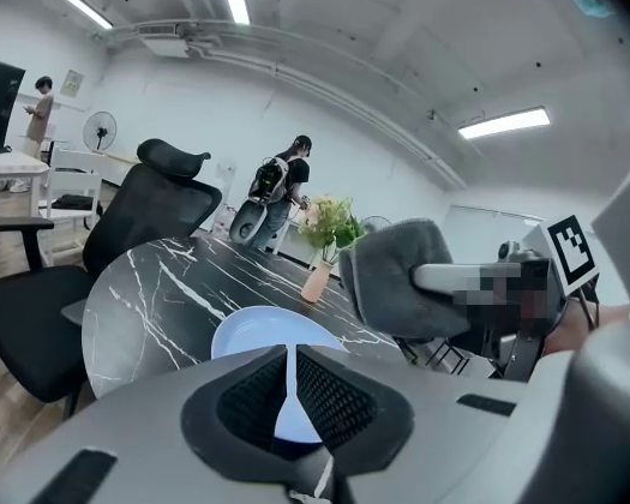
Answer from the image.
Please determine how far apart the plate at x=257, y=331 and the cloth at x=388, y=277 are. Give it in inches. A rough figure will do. 10 inches.
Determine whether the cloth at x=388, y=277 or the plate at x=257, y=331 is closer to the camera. The cloth.
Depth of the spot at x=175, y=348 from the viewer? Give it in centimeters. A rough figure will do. 19 centimeters.
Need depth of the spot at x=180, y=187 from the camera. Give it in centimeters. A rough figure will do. 63 centimeters.
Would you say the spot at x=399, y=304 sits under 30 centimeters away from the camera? Yes.
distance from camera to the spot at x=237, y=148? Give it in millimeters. 2539 millimeters.
